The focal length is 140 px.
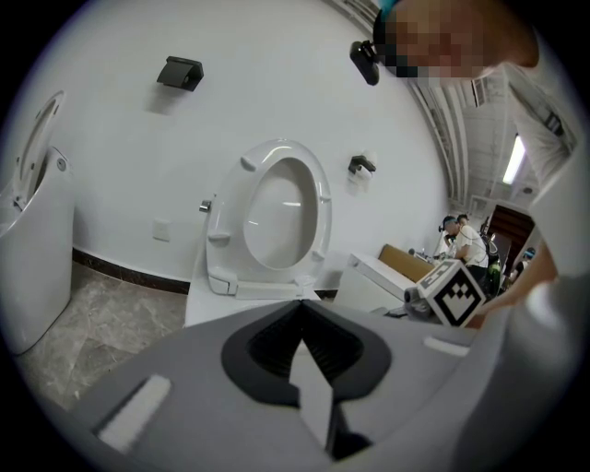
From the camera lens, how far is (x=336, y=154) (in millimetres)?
770

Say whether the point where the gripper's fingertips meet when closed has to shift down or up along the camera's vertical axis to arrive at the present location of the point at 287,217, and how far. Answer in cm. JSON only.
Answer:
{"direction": "up", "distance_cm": 10.7}

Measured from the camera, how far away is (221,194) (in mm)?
282

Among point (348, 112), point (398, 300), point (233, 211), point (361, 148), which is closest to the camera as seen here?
point (233, 211)

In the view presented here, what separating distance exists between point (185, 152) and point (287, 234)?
57.7 centimetres

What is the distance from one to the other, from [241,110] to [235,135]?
12.8 centimetres

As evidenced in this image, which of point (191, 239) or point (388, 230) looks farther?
point (388, 230)

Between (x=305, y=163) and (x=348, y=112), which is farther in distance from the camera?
(x=348, y=112)

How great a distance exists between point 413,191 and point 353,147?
3.636ft

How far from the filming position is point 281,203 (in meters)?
0.412

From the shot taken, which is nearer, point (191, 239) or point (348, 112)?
point (191, 239)

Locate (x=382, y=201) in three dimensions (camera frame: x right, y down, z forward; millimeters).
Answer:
(750, -289, 1085)

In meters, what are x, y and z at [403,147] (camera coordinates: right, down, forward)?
(1.043, -0.854, 1.021)

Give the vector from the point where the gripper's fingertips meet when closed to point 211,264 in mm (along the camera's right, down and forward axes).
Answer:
(-198, 14, 171)

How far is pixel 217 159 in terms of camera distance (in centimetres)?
52.7

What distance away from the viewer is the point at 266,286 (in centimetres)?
34.7

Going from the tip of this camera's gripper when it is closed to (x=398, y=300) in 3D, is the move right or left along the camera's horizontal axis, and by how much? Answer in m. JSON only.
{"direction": "right", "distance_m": 0.498}

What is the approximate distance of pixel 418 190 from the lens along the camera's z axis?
136.9 centimetres

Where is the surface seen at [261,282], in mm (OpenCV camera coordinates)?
(-92, 128, 352)

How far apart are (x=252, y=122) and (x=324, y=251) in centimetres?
66.0

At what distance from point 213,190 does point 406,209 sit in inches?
70.41

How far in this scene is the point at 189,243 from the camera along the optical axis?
0.582 meters

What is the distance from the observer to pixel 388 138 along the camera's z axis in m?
0.907

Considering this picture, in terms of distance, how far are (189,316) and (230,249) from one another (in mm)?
167

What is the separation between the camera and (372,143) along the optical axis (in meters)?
0.856

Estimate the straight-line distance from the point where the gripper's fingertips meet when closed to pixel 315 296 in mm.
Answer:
378

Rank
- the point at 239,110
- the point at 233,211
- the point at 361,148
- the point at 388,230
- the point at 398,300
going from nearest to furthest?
1. the point at 233,211
2. the point at 239,110
3. the point at 398,300
4. the point at 361,148
5. the point at 388,230
